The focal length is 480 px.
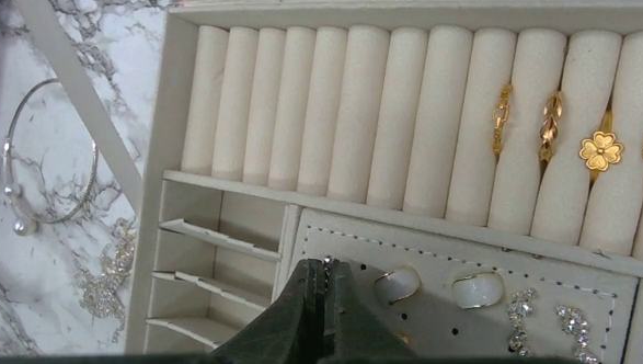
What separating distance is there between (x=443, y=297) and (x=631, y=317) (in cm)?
4.9

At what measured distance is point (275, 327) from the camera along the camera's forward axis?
91mm

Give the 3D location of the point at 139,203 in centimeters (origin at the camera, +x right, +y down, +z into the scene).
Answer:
(-7.0, 0.9, 18.7)

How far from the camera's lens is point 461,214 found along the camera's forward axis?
0.143 m

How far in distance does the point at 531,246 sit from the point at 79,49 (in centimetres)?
34.4

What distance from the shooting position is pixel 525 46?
136mm

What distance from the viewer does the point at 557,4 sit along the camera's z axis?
0.400ft

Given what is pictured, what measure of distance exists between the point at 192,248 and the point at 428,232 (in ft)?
0.368

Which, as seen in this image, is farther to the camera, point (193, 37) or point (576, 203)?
point (193, 37)

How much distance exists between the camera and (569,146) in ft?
0.422

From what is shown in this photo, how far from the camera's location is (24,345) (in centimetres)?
37.7

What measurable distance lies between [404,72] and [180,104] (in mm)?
91

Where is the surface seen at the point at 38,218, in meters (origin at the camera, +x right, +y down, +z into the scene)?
(-0.212, 0.028, 0.365)

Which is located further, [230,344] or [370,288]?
[370,288]

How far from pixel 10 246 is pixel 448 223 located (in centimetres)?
38.6

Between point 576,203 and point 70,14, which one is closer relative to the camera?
point 576,203

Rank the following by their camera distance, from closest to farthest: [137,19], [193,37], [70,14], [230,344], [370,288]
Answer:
1. [230,344]
2. [370,288]
3. [193,37]
4. [137,19]
5. [70,14]

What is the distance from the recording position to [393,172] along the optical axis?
0.507 ft

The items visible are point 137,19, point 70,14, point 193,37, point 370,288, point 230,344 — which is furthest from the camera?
point 70,14

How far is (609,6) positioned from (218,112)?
0.137 metres

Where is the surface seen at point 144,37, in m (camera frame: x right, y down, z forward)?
(-0.115, -0.093, 0.320)

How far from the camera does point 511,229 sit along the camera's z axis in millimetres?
134

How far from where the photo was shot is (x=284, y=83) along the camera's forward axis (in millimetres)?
178
